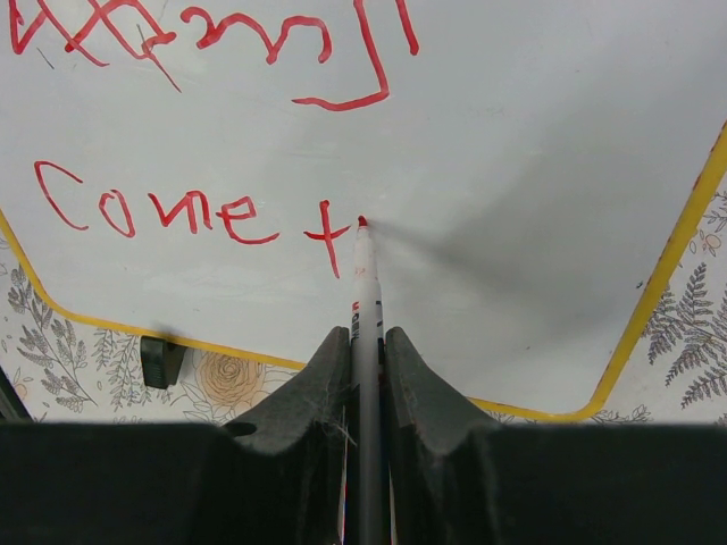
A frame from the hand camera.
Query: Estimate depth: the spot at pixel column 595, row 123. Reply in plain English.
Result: The camera is 0.144 metres from the spot at pixel column 595, row 123.
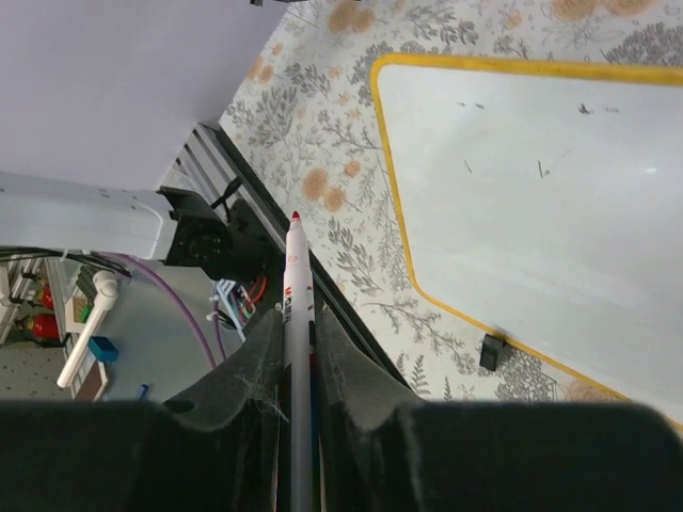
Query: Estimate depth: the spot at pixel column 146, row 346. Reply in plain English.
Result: The camera is 0.727 metres from the spot at pixel column 146, row 346.
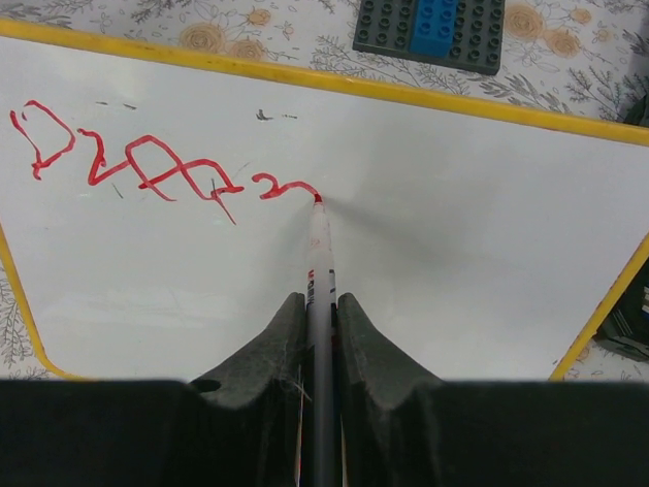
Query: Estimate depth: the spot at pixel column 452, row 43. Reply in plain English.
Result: The camera is 0.385 metres from the spot at pixel column 452, row 43.
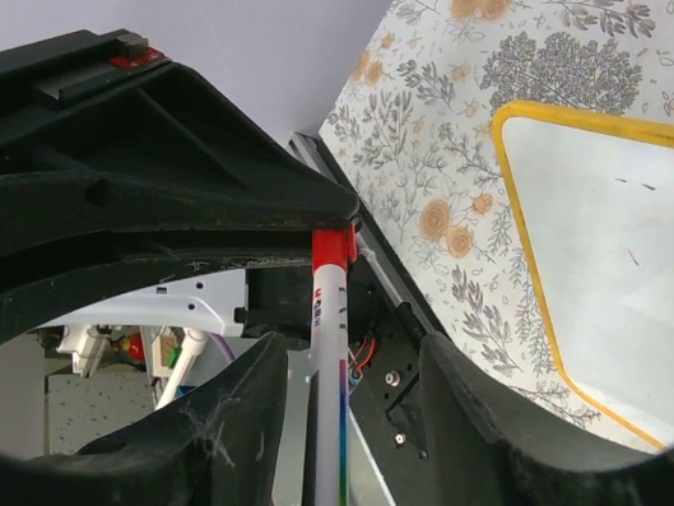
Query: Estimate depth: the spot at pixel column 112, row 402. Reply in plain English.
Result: The camera is 2.466 metres from the spot at pixel column 112, row 402.
